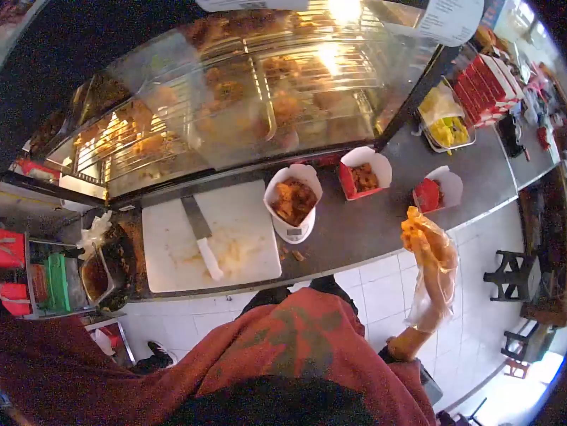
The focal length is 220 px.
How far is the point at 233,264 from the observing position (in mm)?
590

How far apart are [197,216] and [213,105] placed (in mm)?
337

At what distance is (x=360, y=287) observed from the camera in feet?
4.250

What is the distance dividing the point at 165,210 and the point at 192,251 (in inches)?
6.79

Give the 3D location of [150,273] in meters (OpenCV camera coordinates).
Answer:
(-0.436, 0.204, 0.605)

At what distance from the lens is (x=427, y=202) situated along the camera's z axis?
1.790 ft

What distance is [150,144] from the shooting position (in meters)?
0.462

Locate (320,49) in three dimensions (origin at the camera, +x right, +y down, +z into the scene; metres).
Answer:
(0.119, -0.468, 0.490)

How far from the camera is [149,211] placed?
640 mm

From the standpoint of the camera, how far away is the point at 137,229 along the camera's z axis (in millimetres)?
632

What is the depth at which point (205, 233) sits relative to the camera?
0.610m

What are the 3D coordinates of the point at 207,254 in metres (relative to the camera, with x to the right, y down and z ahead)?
(-0.215, 0.120, 0.589)

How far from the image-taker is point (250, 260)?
0.594 meters

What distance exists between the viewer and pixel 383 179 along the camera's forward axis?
52.1 centimetres

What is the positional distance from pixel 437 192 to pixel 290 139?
45.0 cm

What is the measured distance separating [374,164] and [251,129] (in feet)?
1.085
